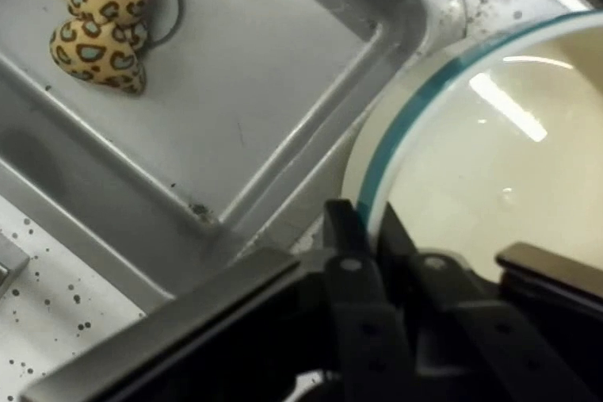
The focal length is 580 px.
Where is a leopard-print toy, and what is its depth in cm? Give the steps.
Location: (102, 26)
Opposite edges: (62, 23), (146, 26)
Span in pixels = sqrt((146 - 62)**2 + (26 - 23)**2) = 84 px
Actual span ~ 4.1 cm
Distance from the camera = focal length * actual span / span in pixels = 580 * 4.1 / 84 = 28.3 cm
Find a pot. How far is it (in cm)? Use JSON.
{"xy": [562, 166], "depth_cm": 20.3}
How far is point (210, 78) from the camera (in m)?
0.33
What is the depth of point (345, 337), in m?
0.09
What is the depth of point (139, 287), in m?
0.27
